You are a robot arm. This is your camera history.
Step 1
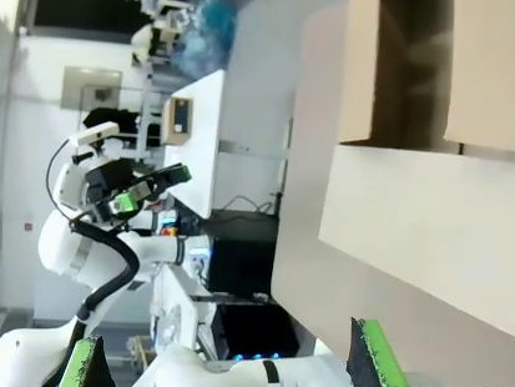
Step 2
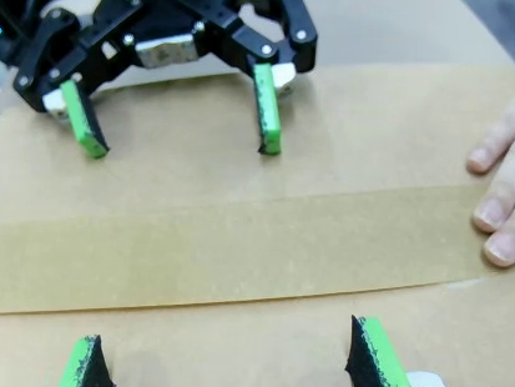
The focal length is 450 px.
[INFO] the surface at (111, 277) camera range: 17.3 cm.
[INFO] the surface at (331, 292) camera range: 16.4 cm.
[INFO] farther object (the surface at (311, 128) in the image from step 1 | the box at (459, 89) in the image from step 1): The surface at (311, 128) in the image from step 1.
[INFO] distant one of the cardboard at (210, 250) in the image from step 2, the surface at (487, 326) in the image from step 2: The cardboard at (210, 250) in the image from step 2.
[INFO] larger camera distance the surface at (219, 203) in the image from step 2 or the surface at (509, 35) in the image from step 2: The surface at (509, 35) in the image from step 2.
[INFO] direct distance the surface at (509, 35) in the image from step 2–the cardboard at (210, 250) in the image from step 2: 250.8 cm.
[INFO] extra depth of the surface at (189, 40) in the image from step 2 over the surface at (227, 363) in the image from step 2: 7.5 cm.
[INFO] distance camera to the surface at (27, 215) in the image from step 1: 533.4 cm.
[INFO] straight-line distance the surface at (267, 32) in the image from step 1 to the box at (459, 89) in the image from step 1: 324.8 cm.
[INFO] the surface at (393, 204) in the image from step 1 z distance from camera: 45.1 cm.
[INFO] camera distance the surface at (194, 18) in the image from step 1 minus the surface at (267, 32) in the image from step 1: 63.3 cm.
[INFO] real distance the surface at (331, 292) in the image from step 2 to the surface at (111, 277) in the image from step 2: 8.6 cm.
